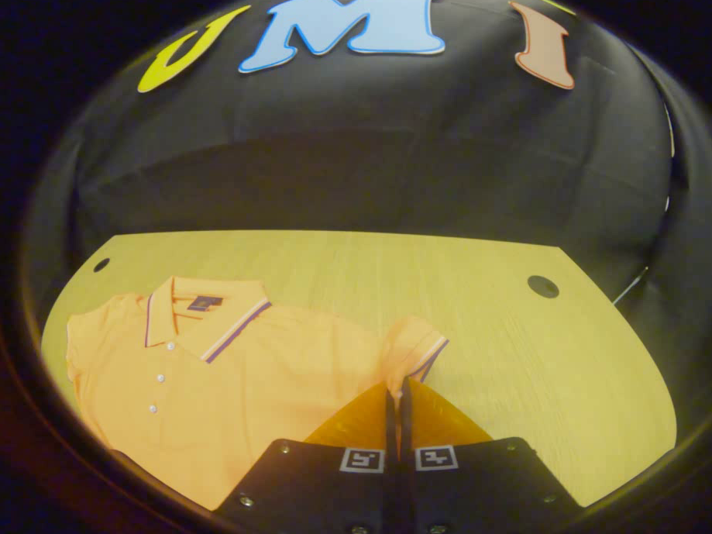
Question: distance from camera to the orange polo shirt located at column 224, row 377?
Answer: 0.175 m

Question: Compare the depth of the spot at pixel column 349, row 238 and the pale wooden worktop located at column 535, row 354. Which is farther?
Answer: the spot at pixel column 349, row 238

Question: Is the spot at pixel column 436, row 383 nearer the camera than the spot at pixel column 555, row 121 is? Answer yes or no.
Answer: yes

Question: What is the distance between the camera and the spot at pixel column 326, row 308?
Answer: 0.250 m

Question: Tell me the distance between the camera and the spot at pixel column 246, row 154.
Answer: 0.345 m

Question: How far is the pale wooden worktop located at column 535, row 354 from the spot at pixel column 447, row 322?
Answer: 0.099 m

